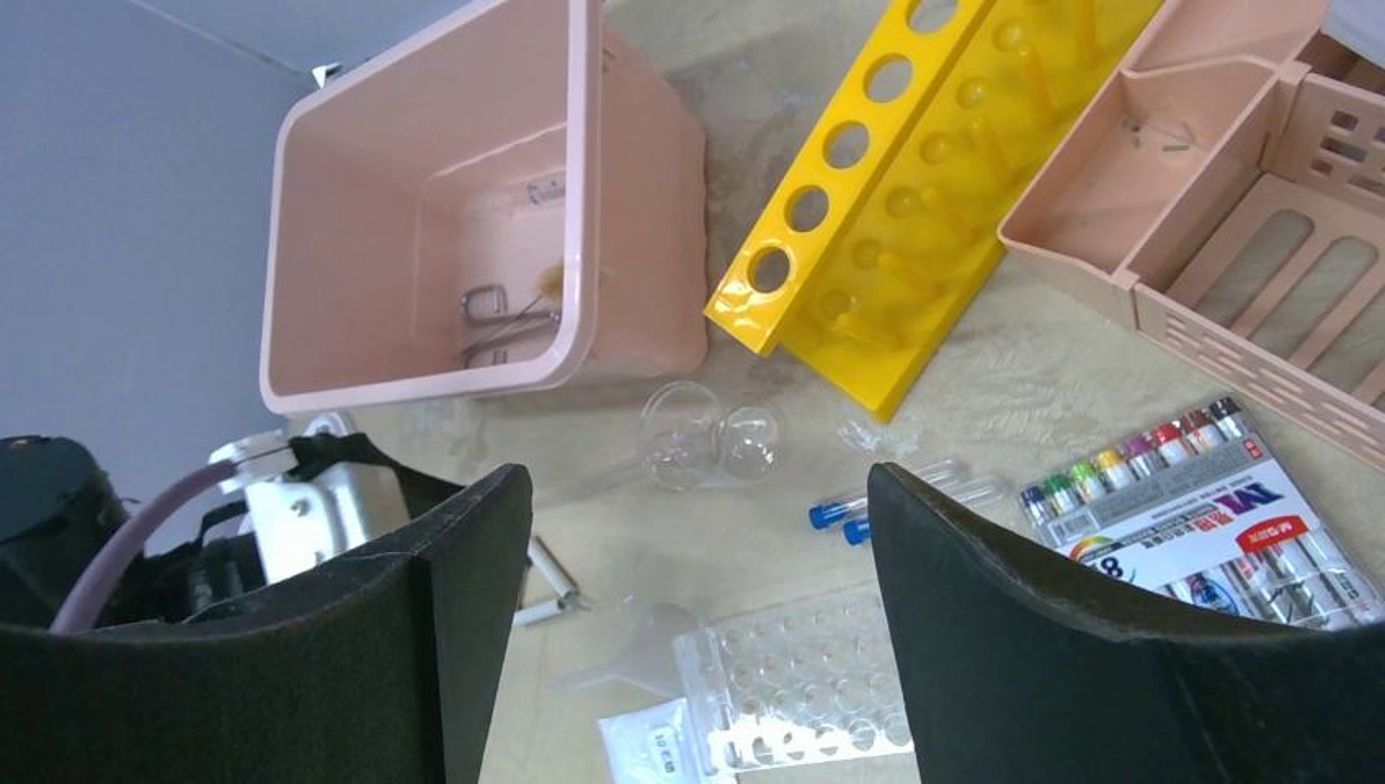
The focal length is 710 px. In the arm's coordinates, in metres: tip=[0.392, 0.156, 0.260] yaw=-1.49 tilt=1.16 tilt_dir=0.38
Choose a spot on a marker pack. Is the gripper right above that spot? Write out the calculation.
Marker pack: at (1175, 510)
Where the gripper would land: (978, 502)
Error right in the image: about 0.083 m
Error up in the image: about -0.006 m
Image right, in the arm's axes = (cos(yaw), sin(yaw)) = (cos(-1.49), sin(-1.49)) = (0.081, -0.997)
Image up, in the arm's axes = (-sin(yaw), cos(yaw)) = (0.997, 0.081)
Move = error right * image right + error up * image up = 0.083 * (0.081, -0.997) + (-0.006) * (0.997, 0.081) = (0.001, -0.083) m
Target = tip + move = (0.392, 0.156) + (0.001, -0.083) = (0.393, 0.073) m
Length of the move = sqrt(0.001^2 + (-0.083)^2) = 0.083 m
Lined up (within 0.02 m)? 0.083 >= 0.02, so no
